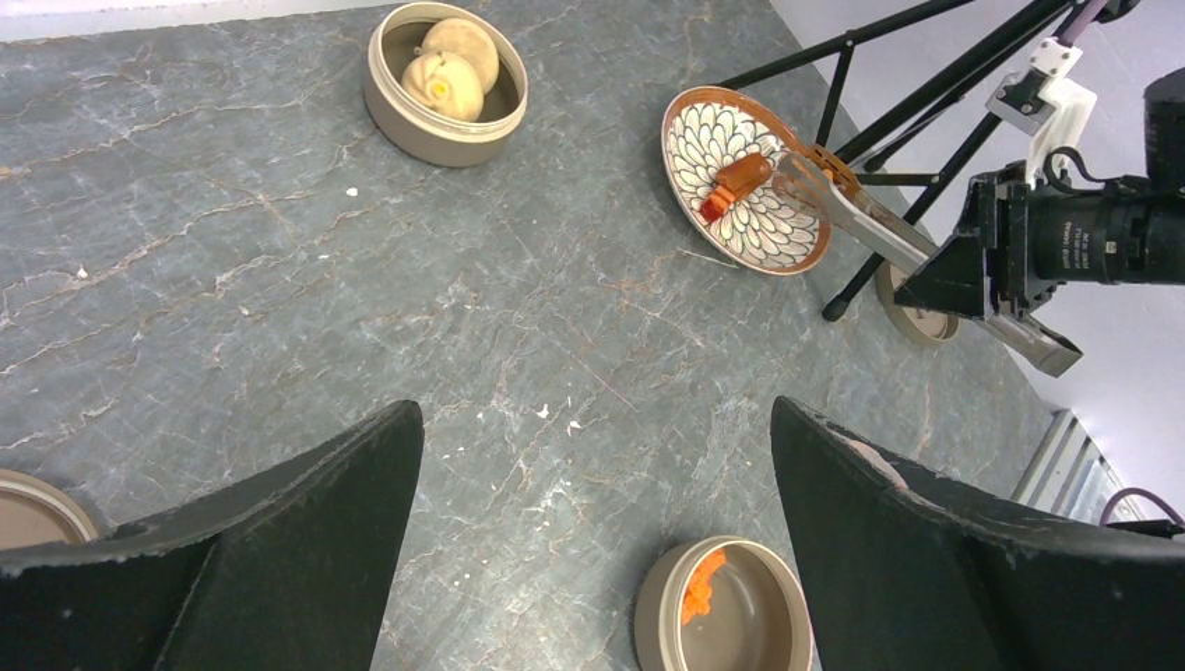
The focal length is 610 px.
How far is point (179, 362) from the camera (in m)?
0.334
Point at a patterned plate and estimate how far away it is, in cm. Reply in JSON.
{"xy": [772, 231], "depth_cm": 60.2}
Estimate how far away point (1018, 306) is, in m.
0.404
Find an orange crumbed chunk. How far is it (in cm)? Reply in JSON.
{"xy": [698, 600], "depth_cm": 39.5}
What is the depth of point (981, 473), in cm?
64.4
